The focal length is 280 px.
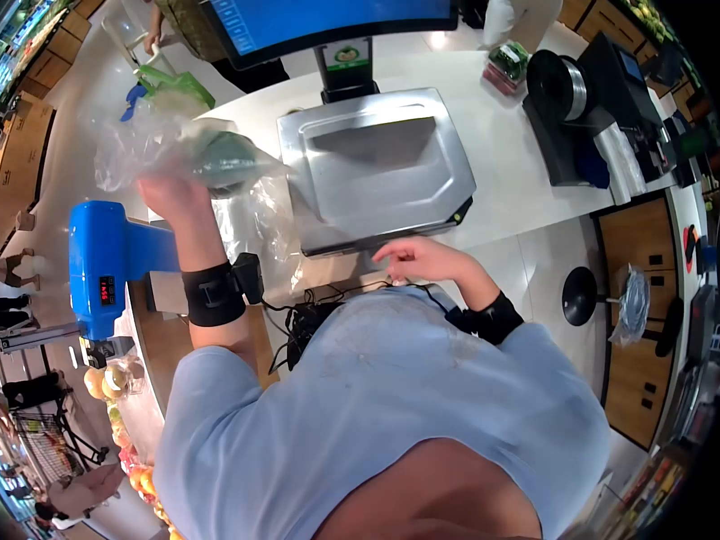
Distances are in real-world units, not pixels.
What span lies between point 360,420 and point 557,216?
29.86 inches

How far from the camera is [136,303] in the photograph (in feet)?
1.790

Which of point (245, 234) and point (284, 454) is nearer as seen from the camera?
point (284, 454)

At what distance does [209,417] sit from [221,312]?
0.529ft

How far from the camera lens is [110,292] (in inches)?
13.00

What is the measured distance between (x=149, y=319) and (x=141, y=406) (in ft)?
0.891

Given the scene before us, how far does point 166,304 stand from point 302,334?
0.418 metres

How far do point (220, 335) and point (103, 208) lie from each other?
12.03 inches

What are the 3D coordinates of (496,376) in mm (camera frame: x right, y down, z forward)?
(137, 102, 234)

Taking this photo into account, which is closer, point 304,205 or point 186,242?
point 186,242

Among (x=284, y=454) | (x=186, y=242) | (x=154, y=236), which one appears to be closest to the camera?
(x=284, y=454)

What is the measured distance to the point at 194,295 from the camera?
0.319 m

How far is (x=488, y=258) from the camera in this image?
137.8cm

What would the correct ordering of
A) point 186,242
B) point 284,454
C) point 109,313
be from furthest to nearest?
point 109,313 > point 186,242 > point 284,454

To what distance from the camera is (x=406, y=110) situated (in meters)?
0.492

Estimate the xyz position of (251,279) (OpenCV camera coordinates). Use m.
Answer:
(-0.145, 0.013, 0.351)

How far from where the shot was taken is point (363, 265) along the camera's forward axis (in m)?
0.638

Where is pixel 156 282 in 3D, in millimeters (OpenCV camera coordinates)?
(-549, 38, 609)

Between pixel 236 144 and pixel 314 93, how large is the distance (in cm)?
38.9

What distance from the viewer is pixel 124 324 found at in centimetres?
52.4

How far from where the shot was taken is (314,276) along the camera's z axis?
2.059ft

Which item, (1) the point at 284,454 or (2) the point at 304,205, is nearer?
(1) the point at 284,454

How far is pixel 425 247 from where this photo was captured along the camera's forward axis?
419 millimetres
